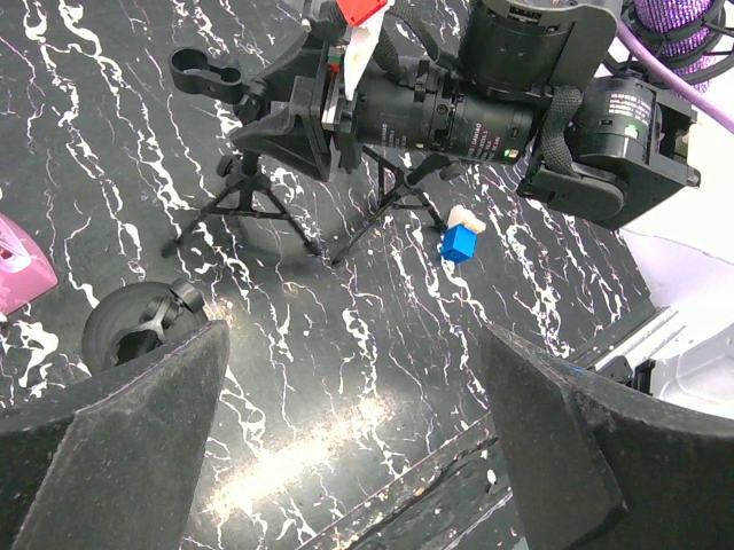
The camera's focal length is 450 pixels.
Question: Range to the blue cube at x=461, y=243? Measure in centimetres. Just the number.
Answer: 60.0

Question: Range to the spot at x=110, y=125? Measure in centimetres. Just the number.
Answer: 47.7

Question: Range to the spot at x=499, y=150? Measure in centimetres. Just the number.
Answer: 27.5

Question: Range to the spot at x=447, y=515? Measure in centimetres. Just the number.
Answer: 53.6

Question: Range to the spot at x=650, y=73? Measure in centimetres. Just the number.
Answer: 27.4

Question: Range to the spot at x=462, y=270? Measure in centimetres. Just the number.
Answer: 63.2

